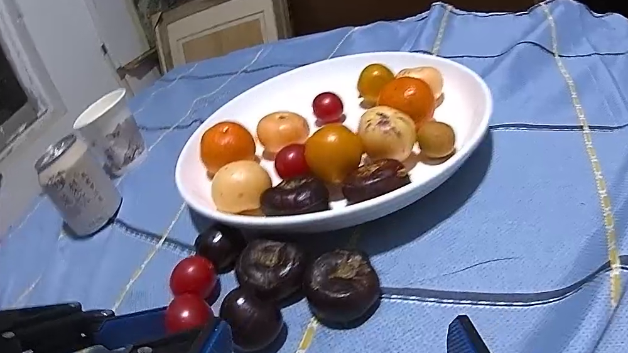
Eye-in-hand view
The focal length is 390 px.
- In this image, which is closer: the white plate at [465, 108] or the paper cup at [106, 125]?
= white plate
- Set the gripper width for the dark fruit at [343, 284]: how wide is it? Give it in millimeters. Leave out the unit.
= 37
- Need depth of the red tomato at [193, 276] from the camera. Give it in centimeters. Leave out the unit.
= 21.3
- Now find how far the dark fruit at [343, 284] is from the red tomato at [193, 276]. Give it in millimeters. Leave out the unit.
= 90
